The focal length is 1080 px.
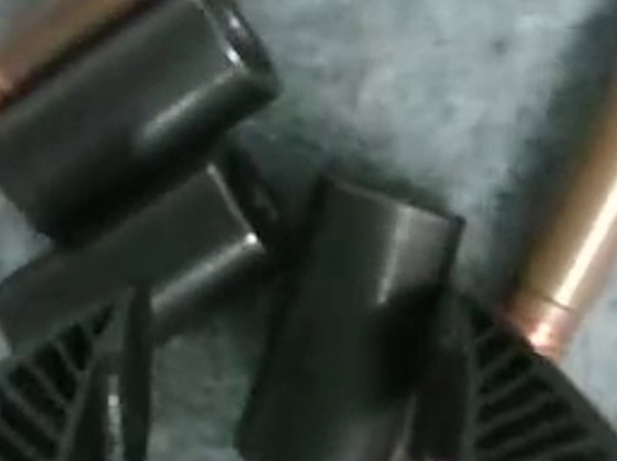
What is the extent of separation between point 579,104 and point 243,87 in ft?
0.128

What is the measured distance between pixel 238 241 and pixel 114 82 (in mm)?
23

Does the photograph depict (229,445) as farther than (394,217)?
Yes

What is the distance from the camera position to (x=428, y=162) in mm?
131

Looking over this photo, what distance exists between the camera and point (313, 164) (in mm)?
134

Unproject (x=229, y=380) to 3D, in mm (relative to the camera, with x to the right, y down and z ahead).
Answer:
(-10, 19, 142)

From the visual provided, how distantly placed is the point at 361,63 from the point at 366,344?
34mm

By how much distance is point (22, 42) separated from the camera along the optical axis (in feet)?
0.431

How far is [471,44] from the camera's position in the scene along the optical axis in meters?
0.128

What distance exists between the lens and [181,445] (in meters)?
0.144

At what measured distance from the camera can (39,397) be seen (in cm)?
10.9

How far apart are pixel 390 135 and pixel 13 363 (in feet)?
0.171

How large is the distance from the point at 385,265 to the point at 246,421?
1.05 inches

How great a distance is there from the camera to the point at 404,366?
0.126 metres

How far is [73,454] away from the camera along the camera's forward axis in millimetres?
103

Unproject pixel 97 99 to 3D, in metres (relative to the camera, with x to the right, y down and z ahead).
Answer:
(-0.024, -0.015, 0.123)

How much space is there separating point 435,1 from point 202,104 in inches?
1.21

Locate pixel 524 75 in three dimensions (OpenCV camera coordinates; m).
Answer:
(0.025, -0.018, 0.128)

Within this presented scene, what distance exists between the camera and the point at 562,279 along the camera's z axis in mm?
124
